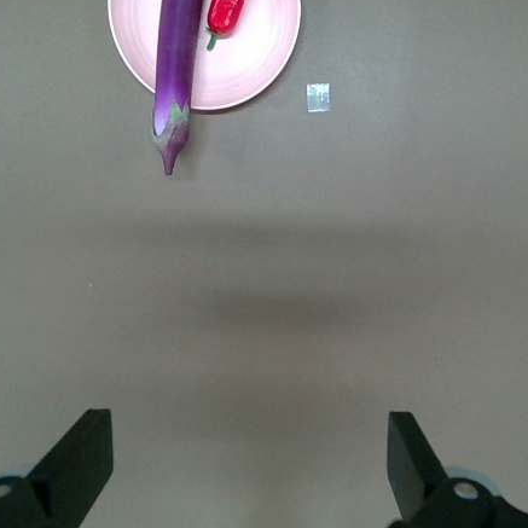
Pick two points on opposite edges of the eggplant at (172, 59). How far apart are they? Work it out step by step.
Actual size ≈ 3.7 cm
Opposite edges: (156, 57), (193, 62)
Size in the image = √((193 - 156)² + (62 - 57)²) = 37 px
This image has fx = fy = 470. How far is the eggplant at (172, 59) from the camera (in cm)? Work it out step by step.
Depth = focal length × actual size / size in the image = 470 × 3.7 / 37 = 47.0 cm
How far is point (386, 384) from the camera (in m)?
0.580
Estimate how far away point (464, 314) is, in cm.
56.0
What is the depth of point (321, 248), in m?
0.548
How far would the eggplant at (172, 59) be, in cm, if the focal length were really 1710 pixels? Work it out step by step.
Depth = focal length × actual size / size in the image = 1710 × 3.7 / 37 = 171.0 cm
